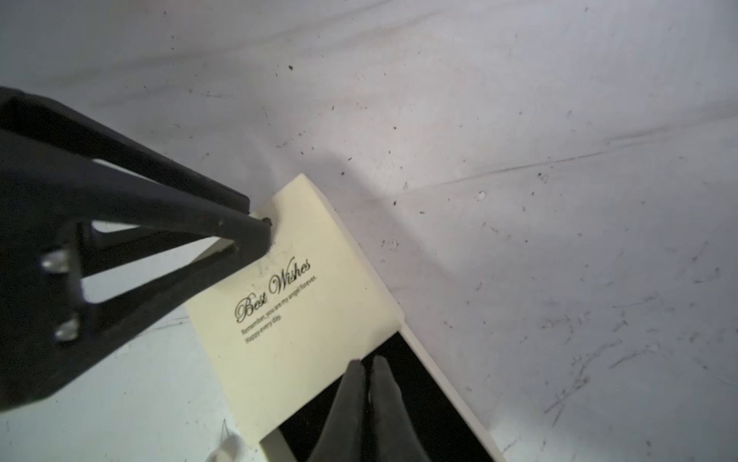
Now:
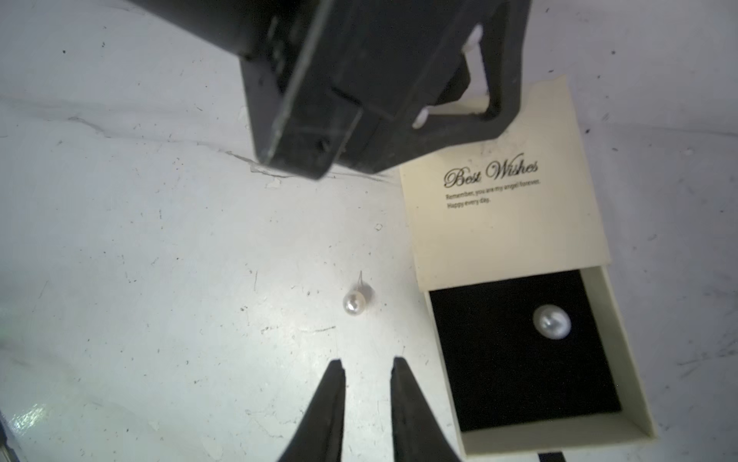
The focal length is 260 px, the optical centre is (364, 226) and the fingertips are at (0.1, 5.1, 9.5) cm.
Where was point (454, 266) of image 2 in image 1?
[270, 403]
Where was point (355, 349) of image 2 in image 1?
out of view
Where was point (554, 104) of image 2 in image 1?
[303, 200]
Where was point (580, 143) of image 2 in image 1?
[336, 224]
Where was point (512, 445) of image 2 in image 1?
out of view
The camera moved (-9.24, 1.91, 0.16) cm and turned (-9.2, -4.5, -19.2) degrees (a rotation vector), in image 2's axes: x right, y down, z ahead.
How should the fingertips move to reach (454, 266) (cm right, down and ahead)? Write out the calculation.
In image 1: (270, 403)
Lens distortion: small
With the camera's turn undone = (270, 403) rotated by (9.2, 4.5, 19.2) degrees = (258, 312)
Shift in x = 258 - 454 = -196 px
Pixels from centre = 258 - 364 = -106 px
Depth = (focal length × move right - pixels from centre × move ahead) / shift = (260 × (-9.24) - (-106) × 0.16) / (-196) = (-2402.4 - (-16.96)) / (-196) = -2385.44 / (-196) = 12.2 cm
Right of the camera = (x - centre x) × depth / focal length = (454 - 364) × 12.2 / 260 = 4.2 cm
Down from the camera = (y - centre y) × depth / focal length = (266 - 226) × 12.2 / 260 = 1.9 cm
Offset = (right, down, depth) - fingertips = (4.2, 1.9, 12.2) - (0.1, 5.1, 9.5) = (4.1, -3.2, 2.7) cm
If I closed now, would that point be between the fingertips? no
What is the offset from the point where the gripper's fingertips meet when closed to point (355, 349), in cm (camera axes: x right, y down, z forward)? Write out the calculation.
In image 1: out of view, so can't triangulate
Depth by eye ≈ 15.7 cm
Right of the camera ≈ -0.6 cm
Down from the camera ≈ 7.0 cm
Offset = (right, down, depth) - fingertips = (-0.6, 7.0, 15.7) - (0.1, 5.1, 9.5) = (-0.7, 1.9, 6.2) cm
If I closed now, would that point be between the fingertips? no
